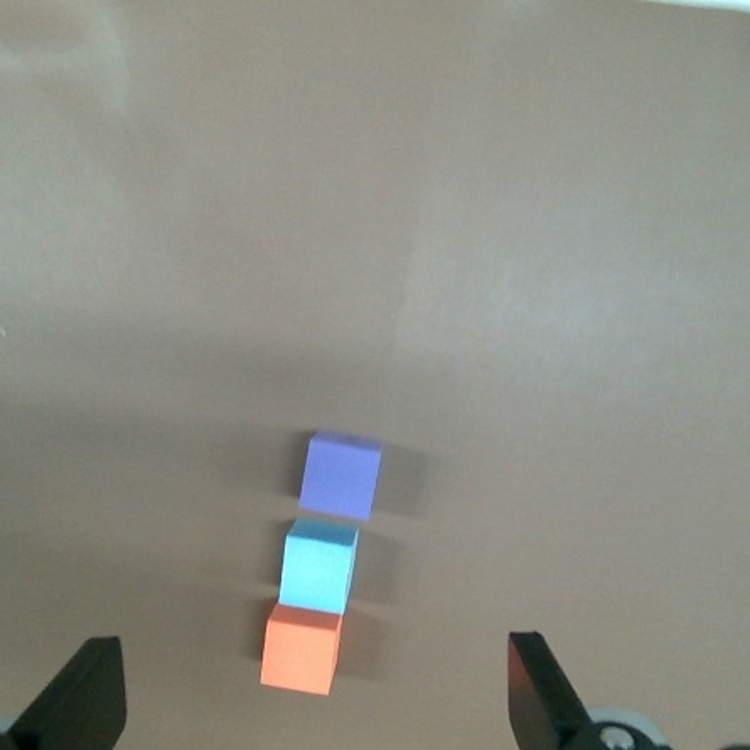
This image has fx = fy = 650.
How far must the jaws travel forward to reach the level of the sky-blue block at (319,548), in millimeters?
396 mm more.
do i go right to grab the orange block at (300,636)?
No.
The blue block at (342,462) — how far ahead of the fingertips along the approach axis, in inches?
15.1 in from the fingertips.
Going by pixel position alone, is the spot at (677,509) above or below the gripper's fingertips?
The spot at (677,509) appears above the gripper's fingertips in the image.
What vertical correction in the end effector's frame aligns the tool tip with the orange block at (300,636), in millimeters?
Go 189 mm down.
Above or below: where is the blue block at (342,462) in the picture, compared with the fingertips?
The blue block at (342,462) appears above the fingertips in the picture.
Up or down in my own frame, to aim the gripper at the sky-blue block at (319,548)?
Move the gripper down.
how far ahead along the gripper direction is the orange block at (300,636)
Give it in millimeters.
Still 391 mm.
